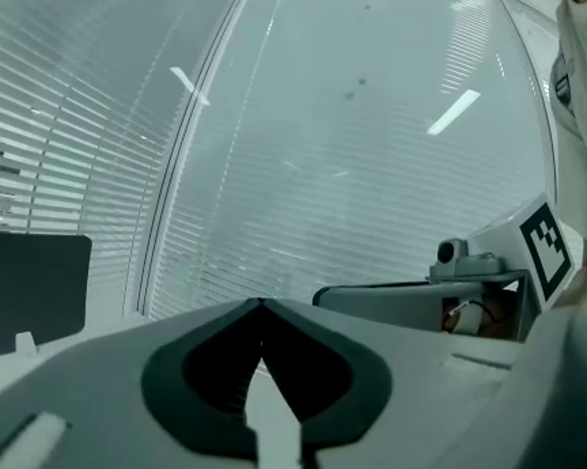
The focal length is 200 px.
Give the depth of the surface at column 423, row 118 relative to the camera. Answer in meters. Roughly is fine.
Estimated at 0.44 m.

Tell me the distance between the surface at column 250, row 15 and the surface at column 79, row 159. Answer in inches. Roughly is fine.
~29 in

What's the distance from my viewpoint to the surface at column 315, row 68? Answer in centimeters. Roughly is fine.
Somewhere near 47 cm.

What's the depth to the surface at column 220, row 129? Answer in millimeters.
I'd estimate 514 mm.

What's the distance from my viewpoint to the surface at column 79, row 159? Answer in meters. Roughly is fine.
Its depth is about 0.24 m.

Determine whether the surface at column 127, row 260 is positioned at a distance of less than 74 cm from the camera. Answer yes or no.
Yes.

